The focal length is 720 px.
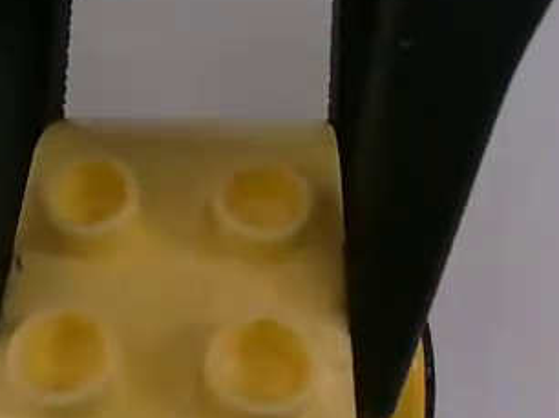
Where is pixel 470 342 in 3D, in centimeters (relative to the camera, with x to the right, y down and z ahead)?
(3.1, 2.2, 12.0)

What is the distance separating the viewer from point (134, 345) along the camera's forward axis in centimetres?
6.7

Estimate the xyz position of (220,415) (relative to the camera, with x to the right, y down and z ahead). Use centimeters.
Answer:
(-0.5, 1.9, 6.4)

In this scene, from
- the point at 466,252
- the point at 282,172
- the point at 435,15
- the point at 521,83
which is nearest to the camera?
the point at 435,15

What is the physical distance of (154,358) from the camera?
66mm

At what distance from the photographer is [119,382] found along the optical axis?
0.065 meters

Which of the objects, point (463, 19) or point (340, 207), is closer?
point (463, 19)

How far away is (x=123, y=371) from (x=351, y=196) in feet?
0.091

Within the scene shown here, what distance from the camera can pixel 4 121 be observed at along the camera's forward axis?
6.7cm

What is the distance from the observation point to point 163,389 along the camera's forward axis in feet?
0.213

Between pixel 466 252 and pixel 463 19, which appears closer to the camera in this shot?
pixel 463 19

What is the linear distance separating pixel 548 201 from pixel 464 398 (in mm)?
45

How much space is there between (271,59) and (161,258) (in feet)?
0.298

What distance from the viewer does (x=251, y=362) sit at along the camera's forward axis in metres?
0.067

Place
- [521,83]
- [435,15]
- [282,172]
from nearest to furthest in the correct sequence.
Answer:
[435,15] < [282,172] < [521,83]

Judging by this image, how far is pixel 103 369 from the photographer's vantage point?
2.53 inches

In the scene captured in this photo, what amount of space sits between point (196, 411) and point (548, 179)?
0.100 meters

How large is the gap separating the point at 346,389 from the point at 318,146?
0.027 m

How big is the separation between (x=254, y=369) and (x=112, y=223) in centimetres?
2.1

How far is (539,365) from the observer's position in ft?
0.392

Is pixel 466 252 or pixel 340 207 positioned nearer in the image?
pixel 340 207

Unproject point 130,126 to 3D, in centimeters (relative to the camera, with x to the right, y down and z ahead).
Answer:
(-1.7, -0.9, 8.0)

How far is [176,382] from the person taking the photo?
65 mm
